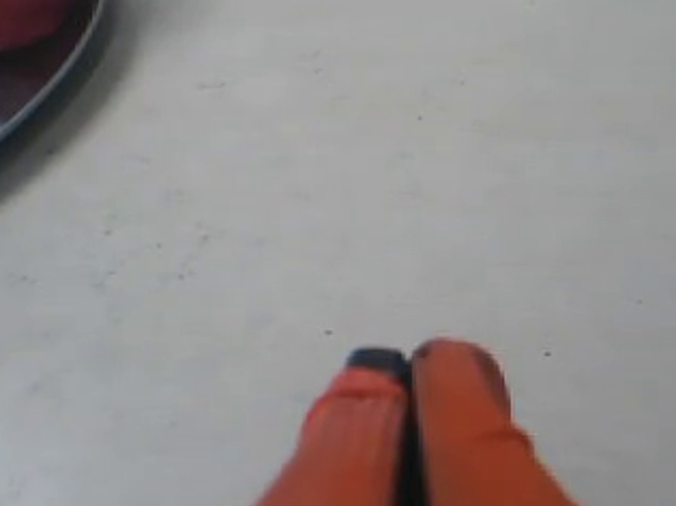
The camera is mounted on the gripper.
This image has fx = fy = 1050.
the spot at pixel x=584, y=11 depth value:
41.0 centimetres
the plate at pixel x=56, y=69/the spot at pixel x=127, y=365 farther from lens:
the plate at pixel x=56, y=69
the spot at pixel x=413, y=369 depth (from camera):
11.1 centimetres
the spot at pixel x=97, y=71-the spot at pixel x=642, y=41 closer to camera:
the spot at pixel x=642, y=41
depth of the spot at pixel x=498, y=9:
42.7 centimetres
